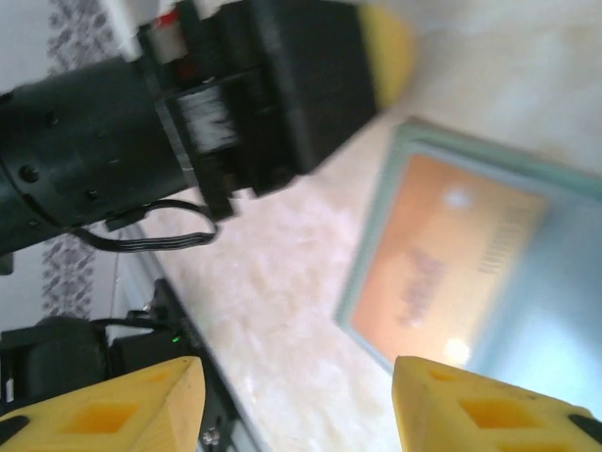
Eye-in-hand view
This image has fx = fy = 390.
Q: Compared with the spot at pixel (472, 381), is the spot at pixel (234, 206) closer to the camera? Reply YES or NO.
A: NO.
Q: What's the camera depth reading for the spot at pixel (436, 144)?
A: The spot at pixel (436, 144) sits about 16.1 cm away.
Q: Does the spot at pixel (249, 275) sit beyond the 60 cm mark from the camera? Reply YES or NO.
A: NO.
